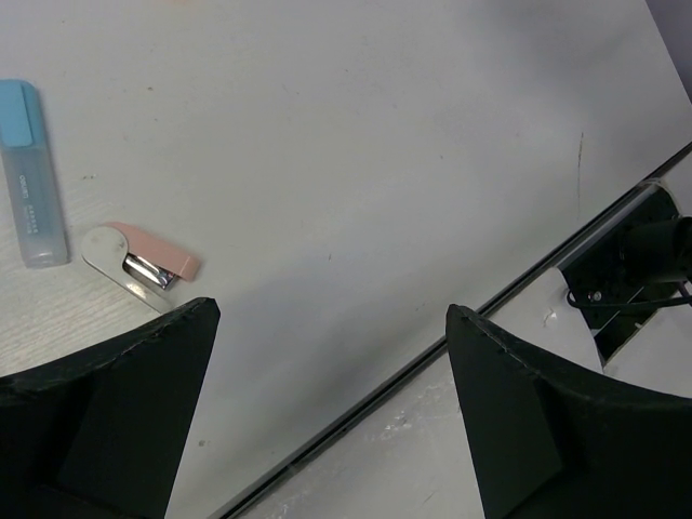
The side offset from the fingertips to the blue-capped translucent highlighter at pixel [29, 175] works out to 19 cm to the left.
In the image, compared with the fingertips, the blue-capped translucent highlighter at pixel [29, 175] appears higher.
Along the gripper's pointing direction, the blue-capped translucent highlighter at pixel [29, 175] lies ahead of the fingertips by 12 cm.
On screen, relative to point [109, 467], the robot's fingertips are higher.
